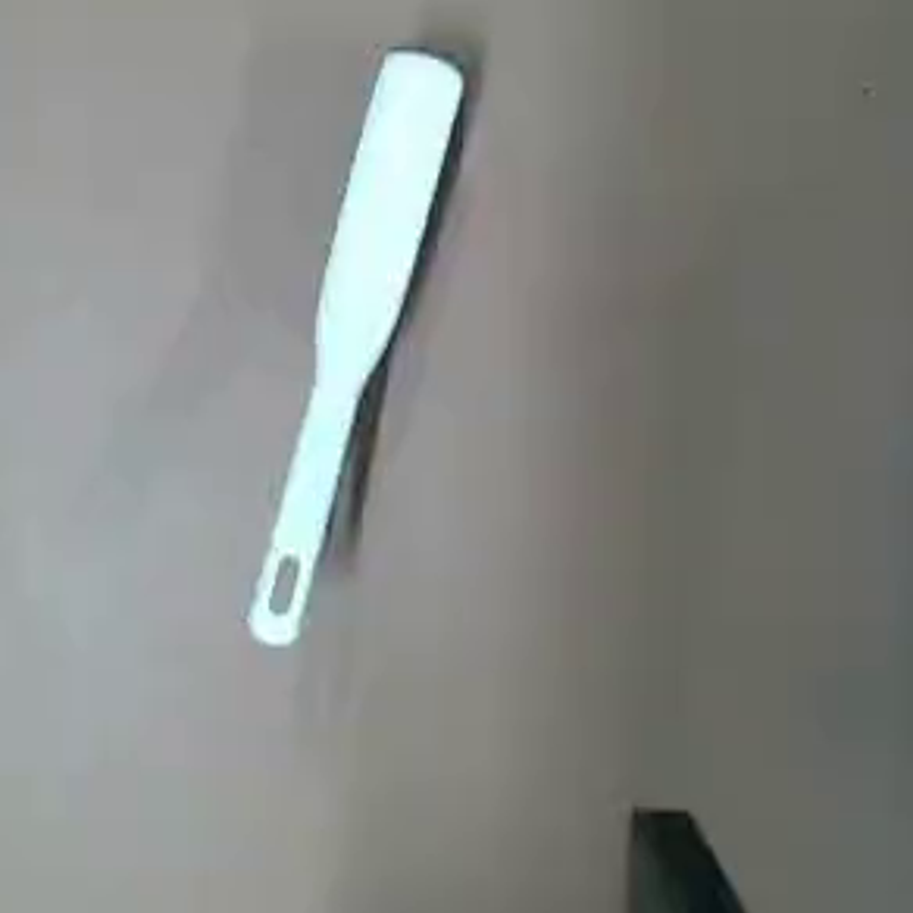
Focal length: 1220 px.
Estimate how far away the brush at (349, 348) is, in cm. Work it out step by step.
Physical size ≈ 27.8 cm
Edge pixels: (272, 646), (427, 53)
Size in pixels = √((427 - 272)² + (646 - 53)²) = 613 px
Distance from the camera = focal length × physical size / size in pixels = 1220 × 27.8 / 613 = 55.3 cm
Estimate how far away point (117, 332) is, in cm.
61.4
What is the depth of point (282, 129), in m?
0.597
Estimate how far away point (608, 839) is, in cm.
64.9
